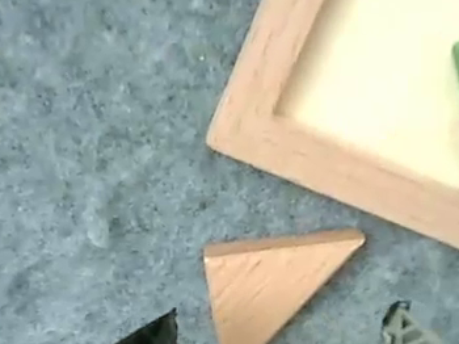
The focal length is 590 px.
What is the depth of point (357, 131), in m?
0.122
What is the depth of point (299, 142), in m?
0.121
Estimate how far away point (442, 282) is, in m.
0.139
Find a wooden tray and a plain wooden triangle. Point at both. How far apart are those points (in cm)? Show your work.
Wooden tray: at (340, 103), depth ≈ 12.0 cm
Plain wooden triangle: at (261, 280), depth ≈ 13.0 cm
Difference across the image ≈ 3.9 cm
Depth difference = 13.0 − 12.0 = 1.0 cm
Distance = √(difference across the image² + depth difference²) = √(3.9² + 1.0²) = 4.0 cm
